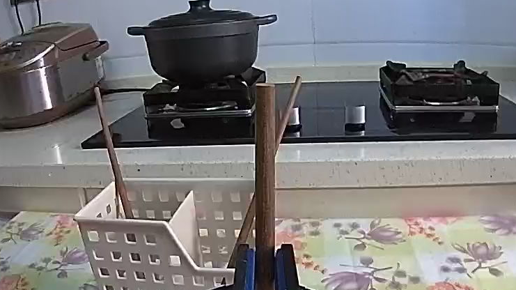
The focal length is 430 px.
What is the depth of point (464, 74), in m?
0.82
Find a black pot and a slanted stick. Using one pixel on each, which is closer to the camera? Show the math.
Black pot: at (205, 43), depth ≈ 75.7 cm
Slanted stick: at (119, 181), depth ≈ 38.3 cm
Comparison: 38.3 < 75.7
Closer to the camera: slanted stick
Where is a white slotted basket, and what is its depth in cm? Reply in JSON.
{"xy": [158, 257], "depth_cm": 32.4}
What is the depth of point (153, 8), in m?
1.11
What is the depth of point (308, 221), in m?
0.60
